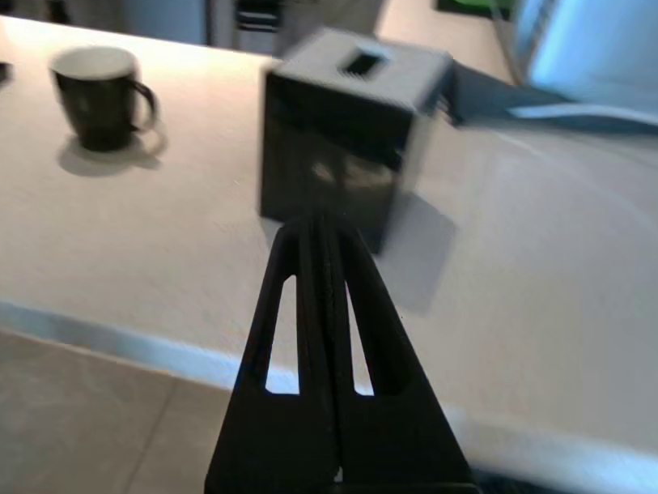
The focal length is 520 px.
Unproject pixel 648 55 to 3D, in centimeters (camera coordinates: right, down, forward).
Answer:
(37.8, -22.8, 66.5)

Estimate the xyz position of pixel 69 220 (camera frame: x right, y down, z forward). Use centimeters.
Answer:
(-24.1, -2.4, 46.1)

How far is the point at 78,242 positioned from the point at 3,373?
3.472ft

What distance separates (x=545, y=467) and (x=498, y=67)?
1.986ft

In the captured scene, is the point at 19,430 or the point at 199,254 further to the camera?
the point at 19,430

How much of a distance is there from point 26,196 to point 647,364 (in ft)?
1.819

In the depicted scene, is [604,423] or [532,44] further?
[532,44]

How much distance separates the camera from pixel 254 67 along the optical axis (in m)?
0.736

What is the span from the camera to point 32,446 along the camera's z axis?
3.711 ft

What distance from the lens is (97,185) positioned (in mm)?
506

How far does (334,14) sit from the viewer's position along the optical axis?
1728mm

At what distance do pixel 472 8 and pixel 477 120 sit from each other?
464 mm

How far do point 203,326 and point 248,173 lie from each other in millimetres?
209

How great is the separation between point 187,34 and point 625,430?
196.8cm

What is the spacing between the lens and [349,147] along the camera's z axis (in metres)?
0.423

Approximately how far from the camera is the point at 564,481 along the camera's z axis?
15.34 inches

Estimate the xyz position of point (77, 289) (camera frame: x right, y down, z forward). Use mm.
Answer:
(-203, 34, 403)

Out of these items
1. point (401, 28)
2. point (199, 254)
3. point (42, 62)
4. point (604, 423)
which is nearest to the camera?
point (604, 423)

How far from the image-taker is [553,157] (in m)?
0.628

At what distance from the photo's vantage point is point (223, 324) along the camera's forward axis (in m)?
0.392

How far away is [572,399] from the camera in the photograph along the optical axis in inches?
15.28

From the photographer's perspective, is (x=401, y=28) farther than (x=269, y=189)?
Yes

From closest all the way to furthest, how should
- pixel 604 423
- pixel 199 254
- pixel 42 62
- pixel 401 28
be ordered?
pixel 604 423, pixel 199 254, pixel 42 62, pixel 401 28
